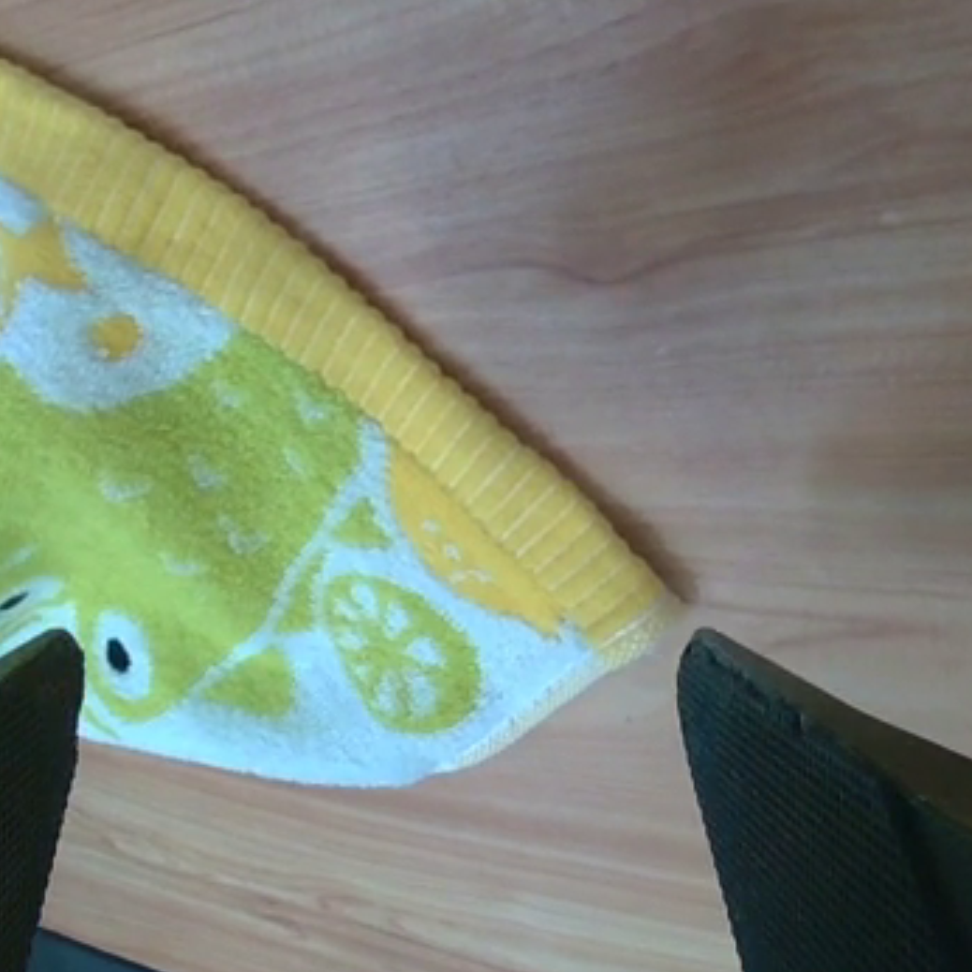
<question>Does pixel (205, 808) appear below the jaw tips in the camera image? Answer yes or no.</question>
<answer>yes</answer>
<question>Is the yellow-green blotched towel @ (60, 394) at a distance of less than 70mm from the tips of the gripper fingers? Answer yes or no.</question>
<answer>no</answer>
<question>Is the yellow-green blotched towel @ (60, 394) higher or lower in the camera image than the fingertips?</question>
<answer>higher</answer>
